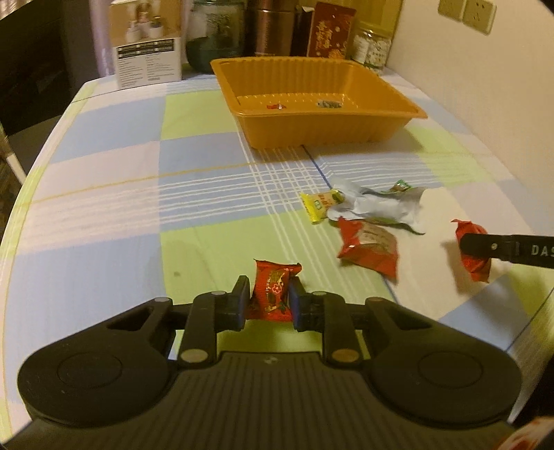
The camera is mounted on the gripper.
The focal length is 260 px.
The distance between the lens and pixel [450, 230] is two hundred forty-two millimetres.
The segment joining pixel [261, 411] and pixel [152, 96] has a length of four hundred sixty millimetres.
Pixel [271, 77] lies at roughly three hundred eighty-four millimetres from the camera.
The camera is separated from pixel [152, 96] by three hundred seventy-four millimetres.
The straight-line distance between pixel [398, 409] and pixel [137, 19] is five hundred twenty-seven millimetres.
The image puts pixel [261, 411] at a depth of forty-two millimetres.
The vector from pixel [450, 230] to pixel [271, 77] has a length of three hundred fifty millimetres.
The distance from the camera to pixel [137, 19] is two hundred ninety-eight millimetres.
